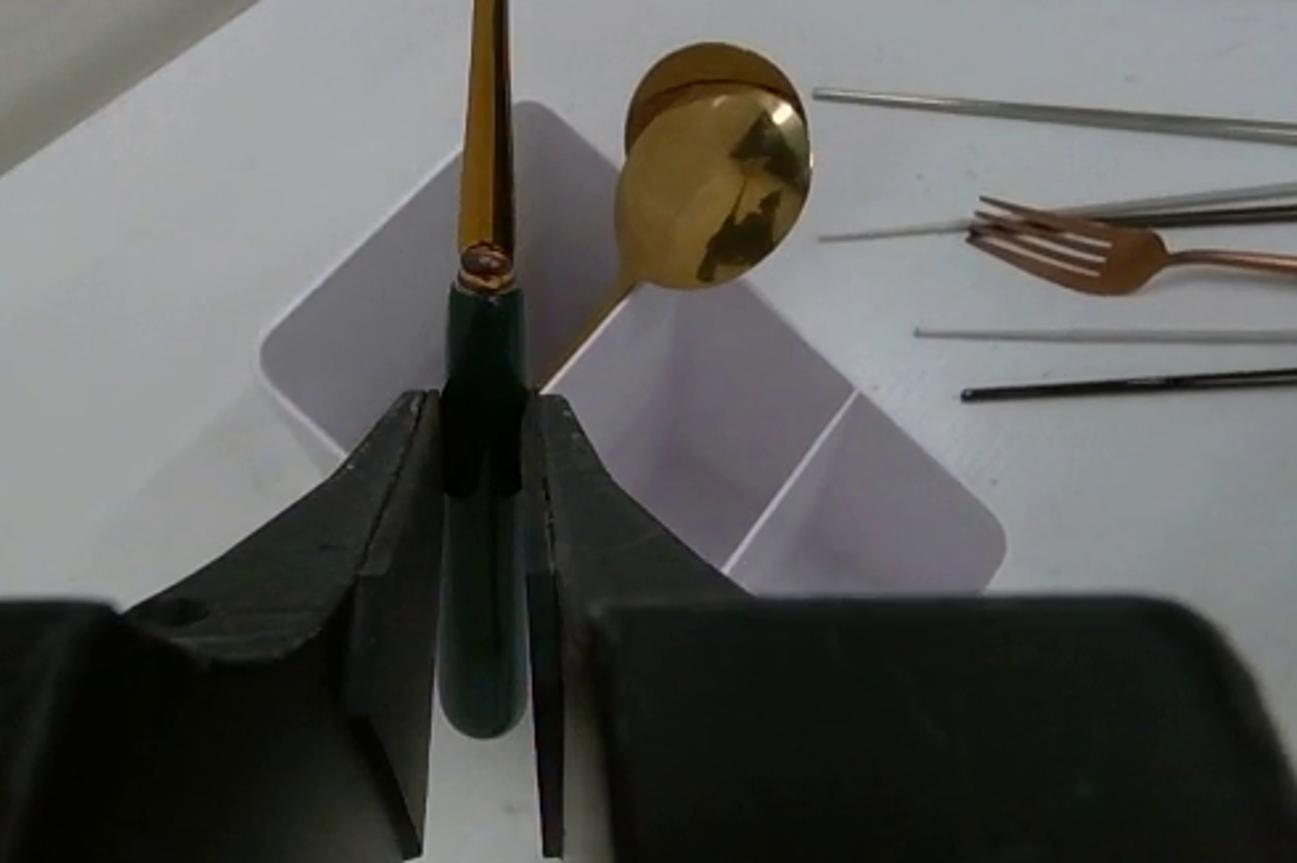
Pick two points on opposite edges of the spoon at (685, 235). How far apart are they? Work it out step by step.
True span ~ 3.4 cm
Edges: (616, 212), (759, 261)
Apparent span = sqrt((759 - 616)**2 + (261 - 212)**2) = 151 px
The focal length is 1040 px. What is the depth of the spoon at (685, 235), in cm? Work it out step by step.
Depth = focal length * true span / apparent span = 1040 * 3.4 / 151 = 23.4 cm
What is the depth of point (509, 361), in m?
0.134
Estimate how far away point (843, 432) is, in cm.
24.5
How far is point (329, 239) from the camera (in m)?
0.400
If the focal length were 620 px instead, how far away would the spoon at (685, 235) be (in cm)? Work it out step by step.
Depth = focal length * true span / apparent span = 620 * 3.4 / 151 = 14.0 cm
